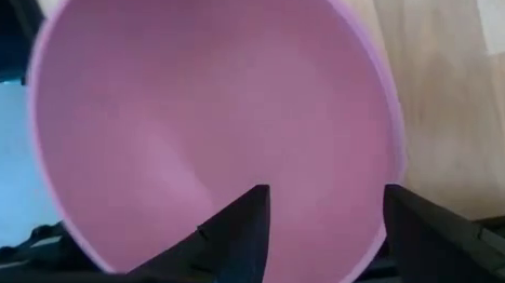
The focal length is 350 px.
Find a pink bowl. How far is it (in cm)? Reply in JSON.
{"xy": [210, 80], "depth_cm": 18.3}
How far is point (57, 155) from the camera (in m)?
0.152
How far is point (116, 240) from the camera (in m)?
0.160
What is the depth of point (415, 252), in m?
0.084
